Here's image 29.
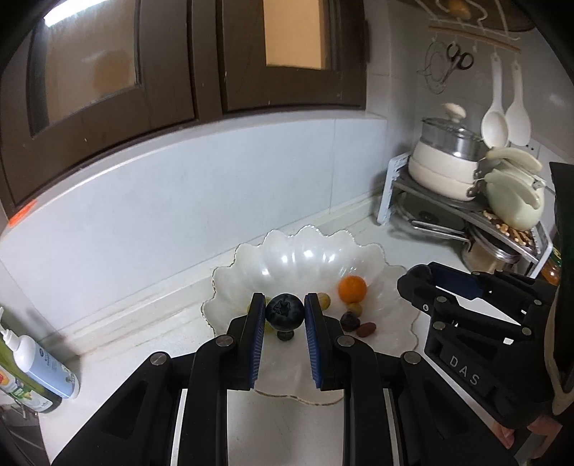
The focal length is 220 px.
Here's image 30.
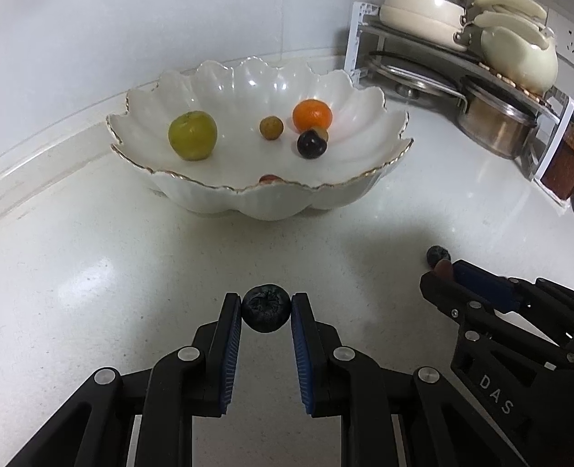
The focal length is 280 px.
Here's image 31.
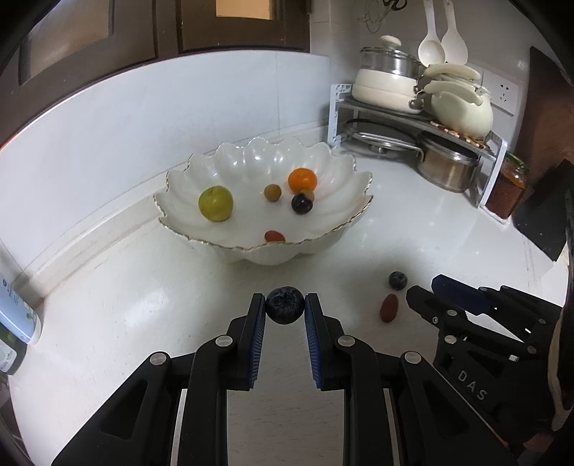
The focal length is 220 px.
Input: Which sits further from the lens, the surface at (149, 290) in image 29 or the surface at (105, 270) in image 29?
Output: the surface at (149, 290) in image 29
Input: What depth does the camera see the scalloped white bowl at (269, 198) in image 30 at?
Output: 16 cm
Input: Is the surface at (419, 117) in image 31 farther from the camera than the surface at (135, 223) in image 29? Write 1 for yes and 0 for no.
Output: 1
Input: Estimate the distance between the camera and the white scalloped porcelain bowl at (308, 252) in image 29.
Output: 38 cm
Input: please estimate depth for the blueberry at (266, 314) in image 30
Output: 11 cm
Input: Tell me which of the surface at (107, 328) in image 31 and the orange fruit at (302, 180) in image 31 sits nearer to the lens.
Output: the surface at (107, 328) in image 31
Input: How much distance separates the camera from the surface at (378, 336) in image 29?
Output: 26 cm
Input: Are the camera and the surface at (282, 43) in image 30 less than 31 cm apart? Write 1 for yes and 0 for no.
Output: 0
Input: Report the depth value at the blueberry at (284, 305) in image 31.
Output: 11 cm
